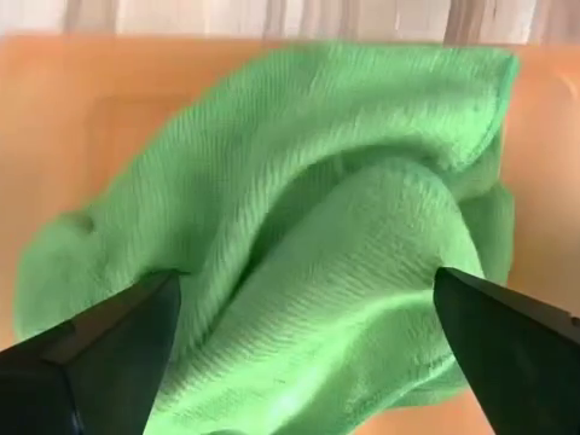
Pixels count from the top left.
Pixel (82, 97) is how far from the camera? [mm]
217
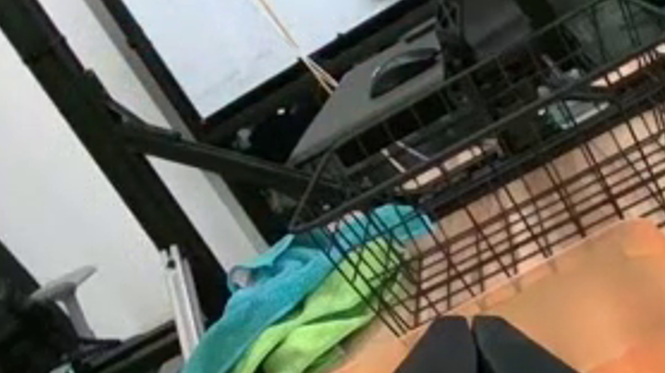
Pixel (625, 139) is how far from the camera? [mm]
679
